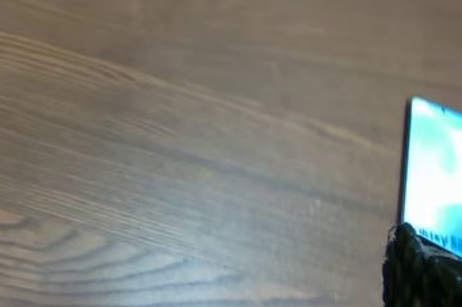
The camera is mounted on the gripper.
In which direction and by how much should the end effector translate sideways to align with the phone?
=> right 26.3 centimeters
